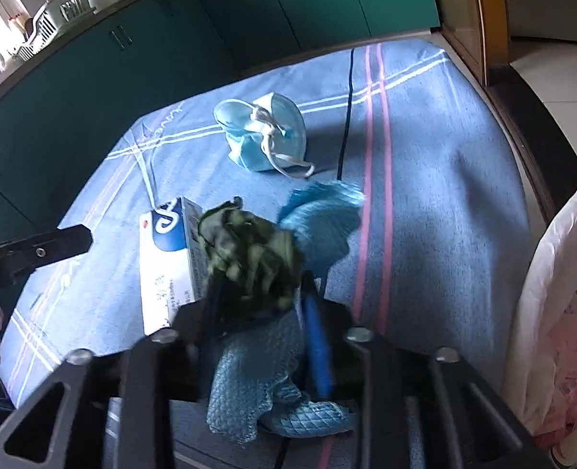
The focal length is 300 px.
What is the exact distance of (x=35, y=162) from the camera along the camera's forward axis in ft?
1.921

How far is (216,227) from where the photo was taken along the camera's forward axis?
118 mm

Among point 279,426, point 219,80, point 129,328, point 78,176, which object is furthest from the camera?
point 219,80

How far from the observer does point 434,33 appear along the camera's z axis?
1217mm

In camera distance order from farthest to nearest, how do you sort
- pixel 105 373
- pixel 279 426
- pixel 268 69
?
pixel 268 69
pixel 279 426
pixel 105 373

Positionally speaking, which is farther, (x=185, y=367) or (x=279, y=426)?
(x=279, y=426)

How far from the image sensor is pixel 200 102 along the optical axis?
0.392 m

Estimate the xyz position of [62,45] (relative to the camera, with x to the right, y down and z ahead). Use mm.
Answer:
(-725, -595, 590)

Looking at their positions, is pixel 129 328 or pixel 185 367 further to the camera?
pixel 129 328

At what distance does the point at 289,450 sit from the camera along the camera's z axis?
11.5 cm

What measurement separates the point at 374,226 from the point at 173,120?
1.164 ft

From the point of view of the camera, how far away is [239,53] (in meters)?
1.534

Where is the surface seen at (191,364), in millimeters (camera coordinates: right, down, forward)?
(-25, 36, 72)

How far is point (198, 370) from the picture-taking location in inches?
2.79

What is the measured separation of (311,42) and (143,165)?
59.69 inches

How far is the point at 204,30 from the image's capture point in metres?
1.291

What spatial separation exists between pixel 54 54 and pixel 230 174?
90.1 centimetres

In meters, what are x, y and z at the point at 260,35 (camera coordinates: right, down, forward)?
(-0.142, -1.138, 1.421)

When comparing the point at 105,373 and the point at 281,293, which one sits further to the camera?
the point at 281,293

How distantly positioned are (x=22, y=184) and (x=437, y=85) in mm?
916

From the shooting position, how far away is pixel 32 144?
22.44 inches

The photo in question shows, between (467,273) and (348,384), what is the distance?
0.324ft

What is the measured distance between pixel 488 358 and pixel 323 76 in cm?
31.0
